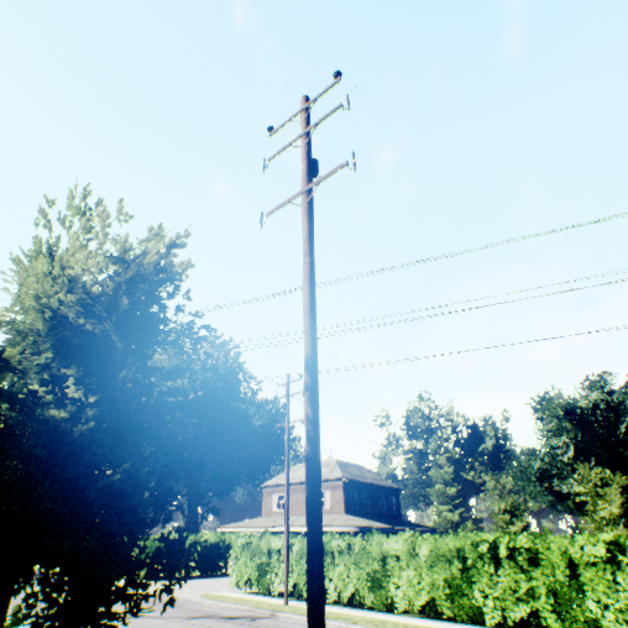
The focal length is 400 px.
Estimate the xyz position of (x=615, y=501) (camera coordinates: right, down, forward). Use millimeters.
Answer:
(22967, 14594, 31625)

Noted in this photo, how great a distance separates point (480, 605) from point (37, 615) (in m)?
17.0

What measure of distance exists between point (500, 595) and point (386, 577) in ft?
16.0

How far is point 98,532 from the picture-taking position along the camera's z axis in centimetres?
403

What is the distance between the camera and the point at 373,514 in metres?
36.9

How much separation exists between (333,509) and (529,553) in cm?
2239

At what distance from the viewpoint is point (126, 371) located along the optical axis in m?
4.21

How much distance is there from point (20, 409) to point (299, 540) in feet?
66.7

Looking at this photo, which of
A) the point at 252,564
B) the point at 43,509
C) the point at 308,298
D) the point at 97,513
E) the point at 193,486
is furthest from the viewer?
the point at 193,486

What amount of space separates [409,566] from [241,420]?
4678 cm

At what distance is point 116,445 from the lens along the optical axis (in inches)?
162

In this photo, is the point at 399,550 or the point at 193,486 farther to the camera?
the point at 193,486

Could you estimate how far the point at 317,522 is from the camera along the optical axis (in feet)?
16.4

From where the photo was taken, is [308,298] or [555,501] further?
[555,501]

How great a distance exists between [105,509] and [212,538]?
117 ft

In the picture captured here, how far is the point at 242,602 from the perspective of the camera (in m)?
18.3

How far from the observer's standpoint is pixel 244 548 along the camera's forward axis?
2309cm

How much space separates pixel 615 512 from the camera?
31110 mm

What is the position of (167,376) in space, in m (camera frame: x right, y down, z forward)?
(-1.94, 0.83, 4.99)

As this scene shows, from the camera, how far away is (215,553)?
33.4 meters

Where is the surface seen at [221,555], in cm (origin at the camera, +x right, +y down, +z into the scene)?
(-855, 2217, 3406)

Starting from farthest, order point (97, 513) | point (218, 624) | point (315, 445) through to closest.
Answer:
1. point (218, 624)
2. point (315, 445)
3. point (97, 513)

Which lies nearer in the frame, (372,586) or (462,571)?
(462,571)
